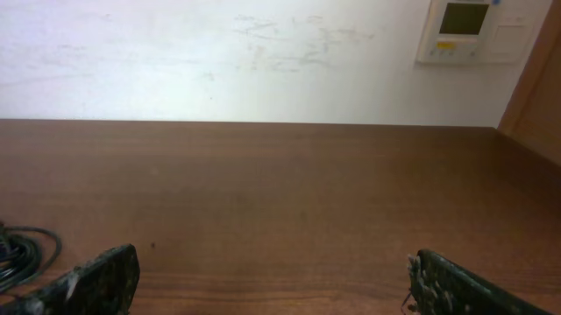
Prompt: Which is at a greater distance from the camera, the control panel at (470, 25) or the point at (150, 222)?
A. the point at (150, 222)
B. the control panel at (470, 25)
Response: B

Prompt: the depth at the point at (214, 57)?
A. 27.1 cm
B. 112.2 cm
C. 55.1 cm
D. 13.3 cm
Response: C

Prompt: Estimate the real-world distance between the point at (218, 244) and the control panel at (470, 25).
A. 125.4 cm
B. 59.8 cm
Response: B

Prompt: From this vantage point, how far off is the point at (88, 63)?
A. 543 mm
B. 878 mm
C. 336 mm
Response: A

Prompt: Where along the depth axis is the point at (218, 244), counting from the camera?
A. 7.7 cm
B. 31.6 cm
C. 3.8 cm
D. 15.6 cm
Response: B

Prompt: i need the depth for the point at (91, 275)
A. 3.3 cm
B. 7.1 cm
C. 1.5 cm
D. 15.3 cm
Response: B

